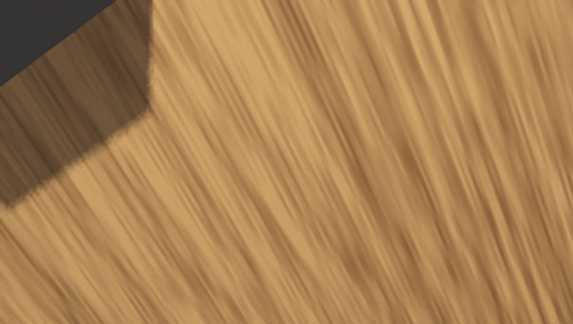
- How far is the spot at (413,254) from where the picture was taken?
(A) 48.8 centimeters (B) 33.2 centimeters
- (B)
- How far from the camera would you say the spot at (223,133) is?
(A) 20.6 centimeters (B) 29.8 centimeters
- (B)
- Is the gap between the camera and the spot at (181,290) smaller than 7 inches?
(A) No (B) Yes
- (A)
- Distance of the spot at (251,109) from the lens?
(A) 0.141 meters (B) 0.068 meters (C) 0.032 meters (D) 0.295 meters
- (D)
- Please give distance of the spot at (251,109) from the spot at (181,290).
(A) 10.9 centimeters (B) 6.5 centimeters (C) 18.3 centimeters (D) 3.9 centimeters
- (B)
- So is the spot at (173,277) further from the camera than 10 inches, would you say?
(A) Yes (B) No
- (A)
